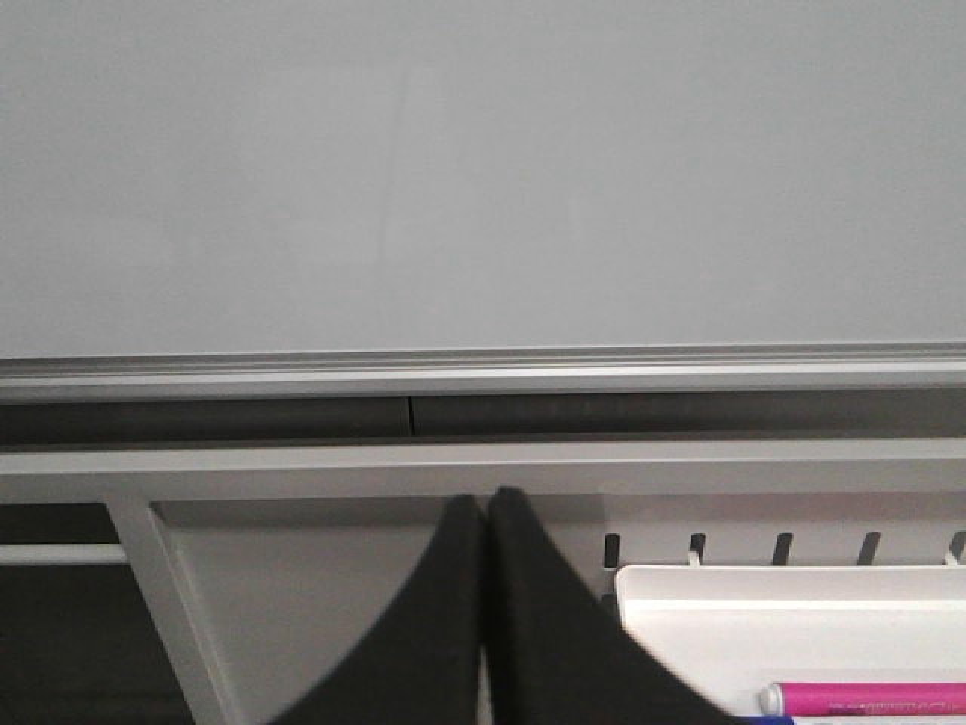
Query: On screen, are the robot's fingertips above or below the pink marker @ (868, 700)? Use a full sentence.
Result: The robot's fingertips appear above the pink marker @ (868, 700) in the image.
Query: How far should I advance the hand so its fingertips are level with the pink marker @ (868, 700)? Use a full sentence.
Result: Along the tool axis, the pink marker @ (868, 700) sits beyond the tool tip by 13.6 cm.
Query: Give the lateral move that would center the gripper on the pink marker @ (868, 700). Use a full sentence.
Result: The left/right gap between the gripper fingers and the pink marker @ (868, 700) measures 15.8 cm right.
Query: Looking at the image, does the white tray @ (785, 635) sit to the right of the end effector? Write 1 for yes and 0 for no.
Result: 1
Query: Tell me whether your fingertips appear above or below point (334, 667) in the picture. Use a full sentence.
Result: In the picture, the fingertips are above point (334, 667).
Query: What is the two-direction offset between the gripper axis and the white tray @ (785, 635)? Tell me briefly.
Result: Move 13.6 cm right and 17.0 cm down.
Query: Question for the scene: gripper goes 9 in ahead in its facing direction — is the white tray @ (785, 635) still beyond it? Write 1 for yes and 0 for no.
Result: 0
